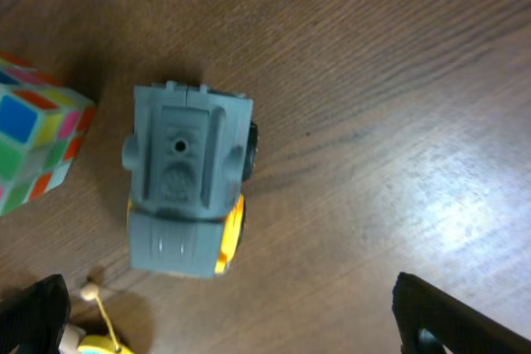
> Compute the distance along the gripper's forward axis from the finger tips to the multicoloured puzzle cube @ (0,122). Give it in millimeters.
Close to 56 millimeters.
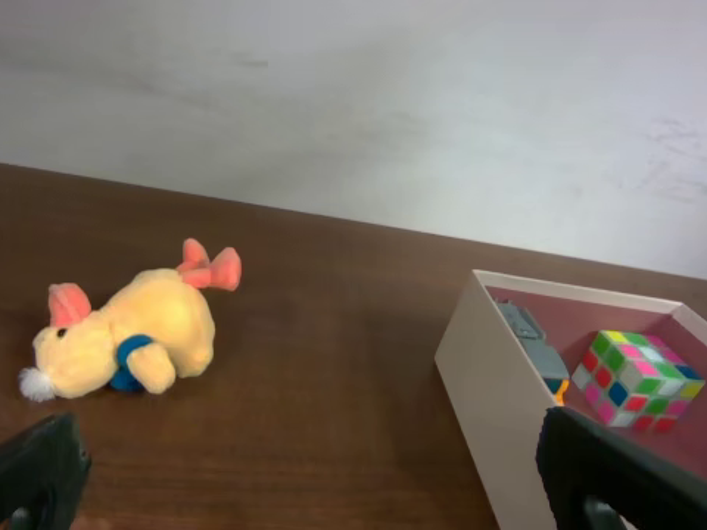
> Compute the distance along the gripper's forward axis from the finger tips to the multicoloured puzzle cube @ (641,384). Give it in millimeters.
Close to 212 millimeters.
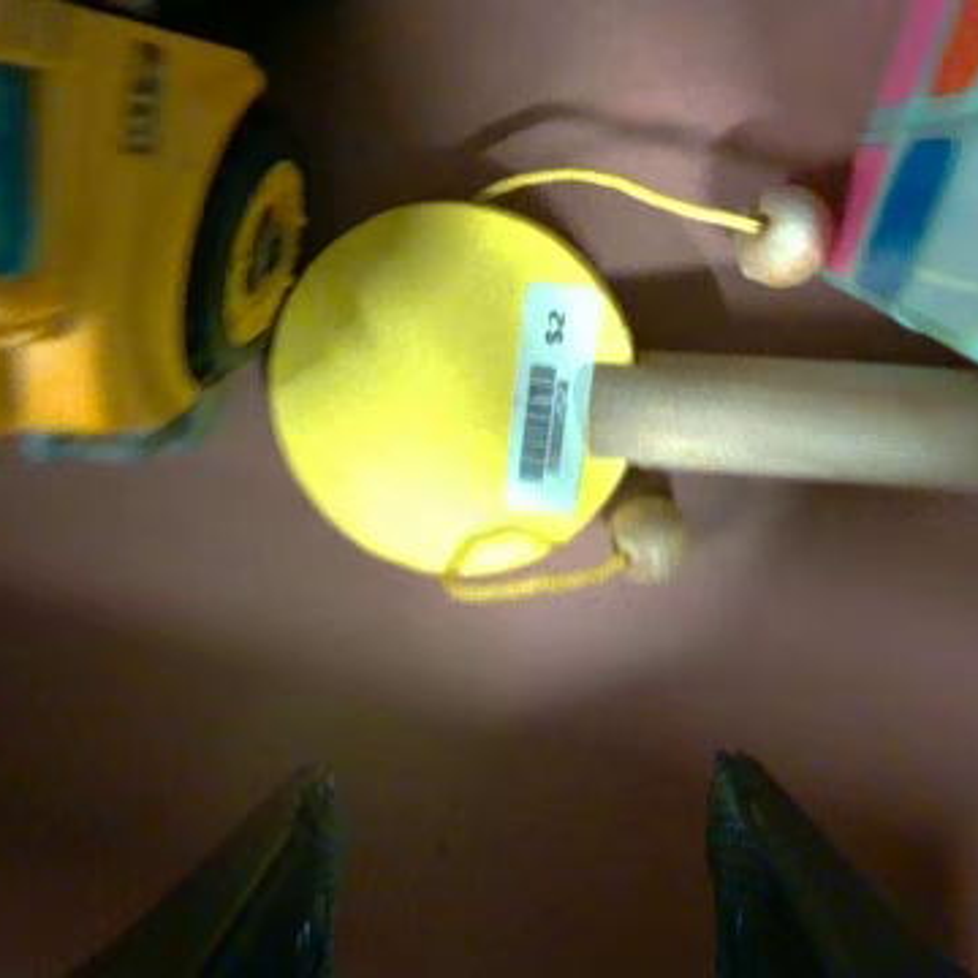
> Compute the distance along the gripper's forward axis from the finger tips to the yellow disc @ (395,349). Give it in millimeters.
Close to 43 millimeters.
